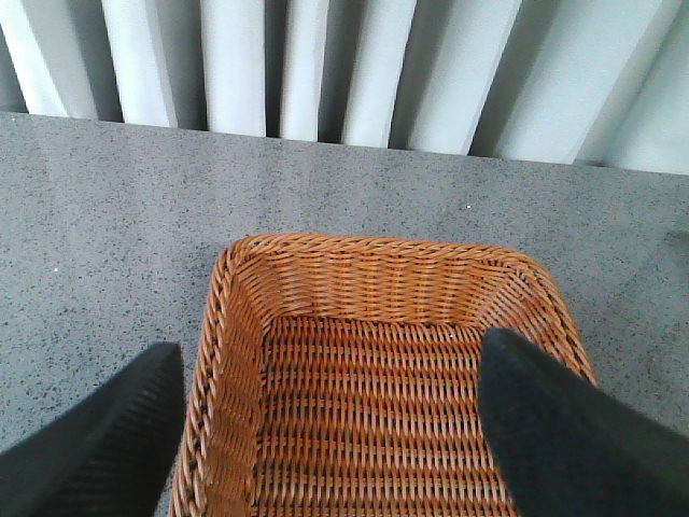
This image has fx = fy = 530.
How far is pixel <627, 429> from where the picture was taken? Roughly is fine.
0.07 m
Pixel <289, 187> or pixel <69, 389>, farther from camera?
pixel <289, 187>
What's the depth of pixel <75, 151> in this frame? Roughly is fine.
0.52 m
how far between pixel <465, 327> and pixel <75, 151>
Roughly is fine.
0.40 m
